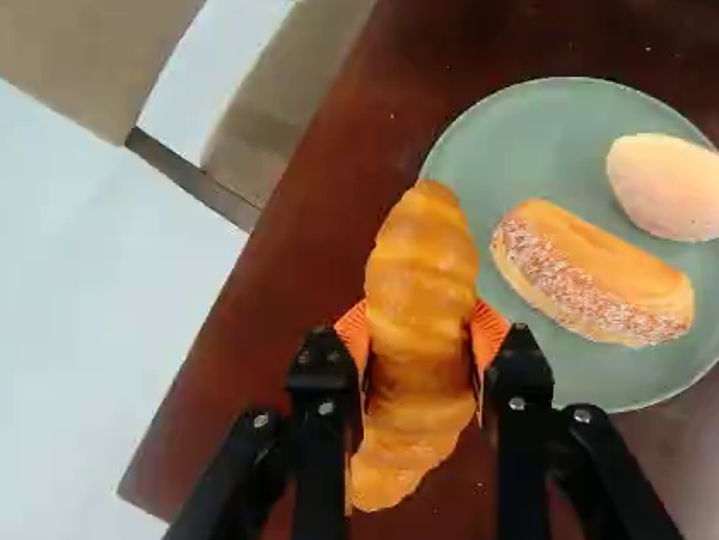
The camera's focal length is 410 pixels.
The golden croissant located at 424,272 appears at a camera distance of 15.7 cm.
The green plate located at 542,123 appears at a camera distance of 30.9 cm.
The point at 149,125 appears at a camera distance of 121.4 cm.
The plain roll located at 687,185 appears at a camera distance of 24.1 cm.
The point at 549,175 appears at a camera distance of 30.7 cm.
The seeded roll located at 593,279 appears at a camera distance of 23.4 cm.
